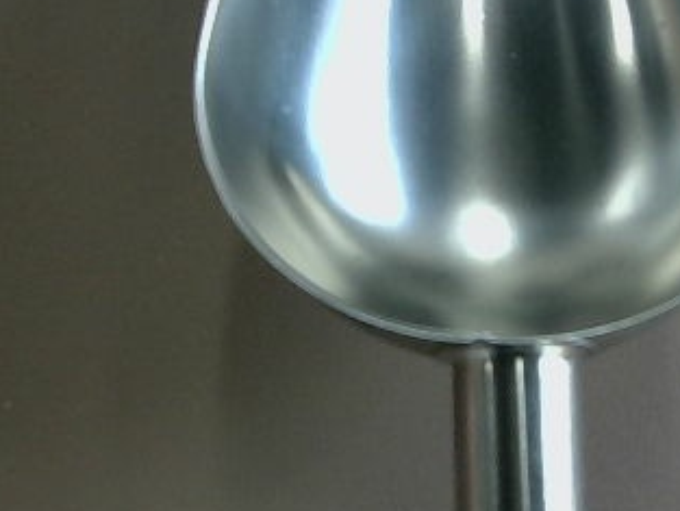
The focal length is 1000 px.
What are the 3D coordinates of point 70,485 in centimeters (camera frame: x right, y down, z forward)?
(-5.7, 4.9, 22.6)

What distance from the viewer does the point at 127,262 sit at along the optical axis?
0.755 ft

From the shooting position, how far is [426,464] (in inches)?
8.59

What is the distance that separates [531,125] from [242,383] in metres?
0.100

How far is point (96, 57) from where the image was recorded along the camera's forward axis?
236 mm

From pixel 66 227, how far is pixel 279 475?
0.073 m

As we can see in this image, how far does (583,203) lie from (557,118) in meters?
0.014

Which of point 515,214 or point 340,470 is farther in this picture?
point 340,470

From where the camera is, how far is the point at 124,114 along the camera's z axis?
0.234m

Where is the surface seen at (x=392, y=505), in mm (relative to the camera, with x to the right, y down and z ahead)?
(11, 53, 218)

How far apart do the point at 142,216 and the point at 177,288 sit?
18 mm

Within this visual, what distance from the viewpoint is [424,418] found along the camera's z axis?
21.9 cm

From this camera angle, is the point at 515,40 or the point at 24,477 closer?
the point at 515,40

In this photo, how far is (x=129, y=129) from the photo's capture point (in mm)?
233

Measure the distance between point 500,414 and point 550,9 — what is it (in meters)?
0.071

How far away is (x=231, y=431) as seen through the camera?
22.4 centimetres

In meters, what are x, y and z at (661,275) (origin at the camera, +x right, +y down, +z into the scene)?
(0.046, 0.003, 0.142)

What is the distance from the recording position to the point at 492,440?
0.379 feet

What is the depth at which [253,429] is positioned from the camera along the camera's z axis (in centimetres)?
22.3

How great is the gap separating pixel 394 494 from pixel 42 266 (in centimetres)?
9.3
